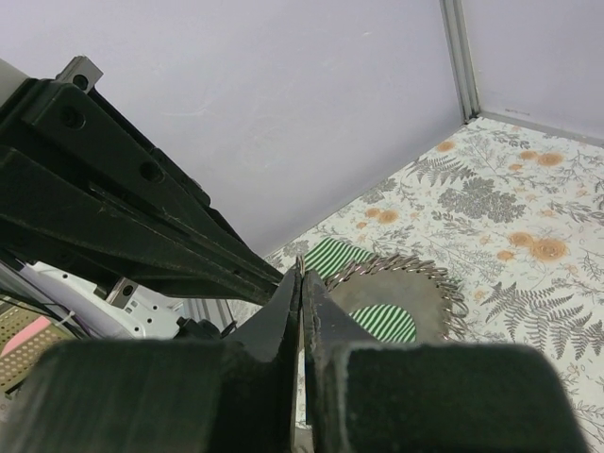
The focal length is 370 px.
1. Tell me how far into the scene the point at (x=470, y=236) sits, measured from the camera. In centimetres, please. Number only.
60.6
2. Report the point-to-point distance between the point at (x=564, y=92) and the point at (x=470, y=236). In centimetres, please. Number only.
34.1
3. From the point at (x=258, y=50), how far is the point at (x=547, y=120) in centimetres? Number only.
59.2
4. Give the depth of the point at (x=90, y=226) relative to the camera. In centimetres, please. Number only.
13.7
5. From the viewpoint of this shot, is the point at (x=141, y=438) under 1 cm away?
No.
